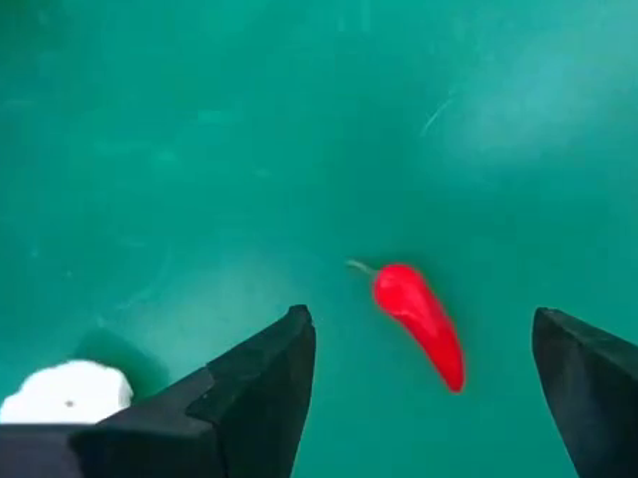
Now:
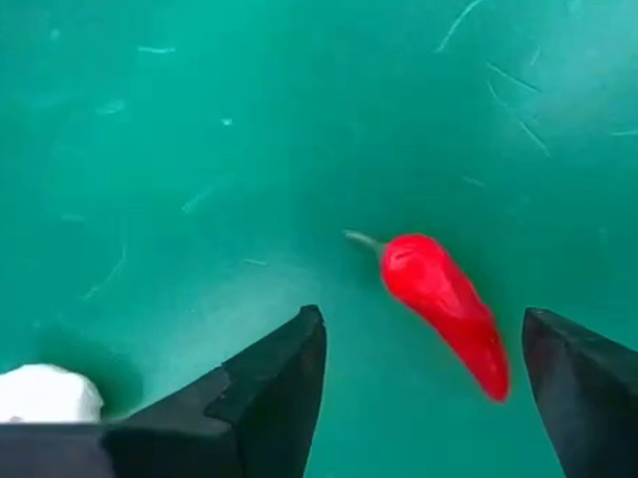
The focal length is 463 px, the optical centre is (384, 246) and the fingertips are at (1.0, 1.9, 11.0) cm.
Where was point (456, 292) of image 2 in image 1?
[428, 306]
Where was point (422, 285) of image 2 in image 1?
[402, 302]
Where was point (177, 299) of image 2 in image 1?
[204, 307]
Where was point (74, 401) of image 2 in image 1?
[115, 390]
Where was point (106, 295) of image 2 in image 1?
[142, 303]
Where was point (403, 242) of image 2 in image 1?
[390, 270]
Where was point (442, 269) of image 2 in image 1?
[418, 290]
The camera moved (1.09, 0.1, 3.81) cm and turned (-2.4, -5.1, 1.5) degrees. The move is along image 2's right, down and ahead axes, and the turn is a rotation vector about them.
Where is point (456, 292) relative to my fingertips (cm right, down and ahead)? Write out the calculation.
Same point in image 1: (428, 306)
Lens distortion: small
With the camera's turn undone = (428, 306) rotated by (2.4, 5.1, -1.5) degrees = (471, 285)
Disparity in x = 471 − 456 = 15 px
Pixels from centre = 471 − 384 = 87 px
Depth = (focal length × move right − pixels from centre × move ahead) ÷ disparity = (463 × 1.09 − 87 × 3.81) ÷ 15 = (504.67 − 331.47) ÷ 15 = 173.2 ÷ 15 = 11.5 cm
Right of the camera = (x − centre x) × depth ÷ focal length = (456 − 384) × 11.5 ÷ 463 = 1.8 cm
Down from the camera = (y − centre y) × depth ÷ focal length = (292 − 246) × 11.5 ÷ 463 = 1.1 cm
From the fingertips = (right, down, depth) − fingertips = (1.8, 1.1, 11.5) − (1.0, 1.9, 11.0) = (0.8, -0.8, 0.5) cm
Would the fingertips close on that exact spot? maybe
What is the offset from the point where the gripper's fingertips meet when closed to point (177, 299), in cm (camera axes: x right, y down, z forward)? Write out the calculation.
Same point in image 1: (204, 307)
Lens distortion: small
With the camera's turn undone = (204, 307) rotated by (2.4, 5.1, -1.5) degrees = (252, 290)
Disparity in x = 252 − 177 = 75 px
Pixels from centre = 252 − 384 = -132 px
Depth = (focal length × move right − pixels from centre × move ahead) ÷ disparity = (463 × 1.09 − (-132) × 3.81) ÷ 75 = (504.67 − (-502.92)) ÷ 75 = 1007.59 ÷ 75 = 13.4 cm
Right of the camera = (x − centre x) × depth ÷ focal length = (177 − 384) × 13.4 ÷ 463 = -6.0 cm
Down from the camera = (y − centre y) × depth ÷ focal length = (299 − 246) × 13.4 ÷ 463 = 1.5 cm
From the fingertips = (right, down, depth) − fingertips = (-6.0, 1.5, 13.4) − (1.0, 1.9, 11.0) = (-7.0, -0.4, 2.4) cm
Would the fingertips close on that exact spot? no
